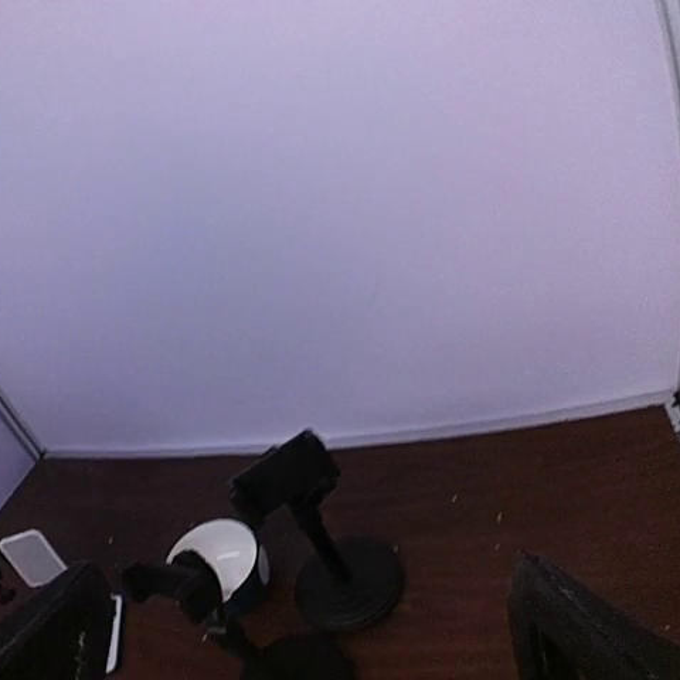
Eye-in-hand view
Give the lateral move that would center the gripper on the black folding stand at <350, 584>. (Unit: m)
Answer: right: 0.043m
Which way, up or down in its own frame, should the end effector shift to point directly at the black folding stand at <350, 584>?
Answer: down
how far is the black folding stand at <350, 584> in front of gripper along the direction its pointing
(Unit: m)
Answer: 0.225m
